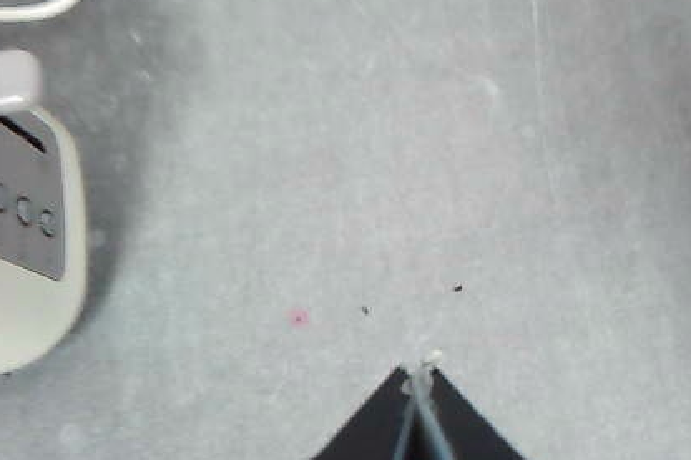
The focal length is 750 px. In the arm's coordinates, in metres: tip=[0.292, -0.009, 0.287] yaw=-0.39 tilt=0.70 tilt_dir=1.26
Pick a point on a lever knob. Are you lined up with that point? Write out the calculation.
Lever knob: at (0, 80)
Spot straight below the gripper: (454, 454)
Offset right in the picture ~ -0.179 m
Offset up in the picture ~ 0.136 m
Picture right, in the arm's axes = (cos(yaw), sin(yaw)) = (cos(-0.39), sin(-0.39)) = (0.925, -0.380)
Picture up, in the arm's axes = (-sin(yaw), cos(yaw)) = (0.380, 0.925)
Move = offset right * picture right + offset up * picture up = -0.179 * (0.925, -0.380) + 0.136 * (0.380, 0.925) = (-0.114, 0.194) m
New position = tip + move = (0.292, -0.009) + (-0.114, 0.194) = (0.178, 0.185) m
Length of the move = sqrt((-0.114)**2 + 0.194**2) = 0.225 m
Lined up (within 0.02 m)? 0.225 >= 0.02, so no
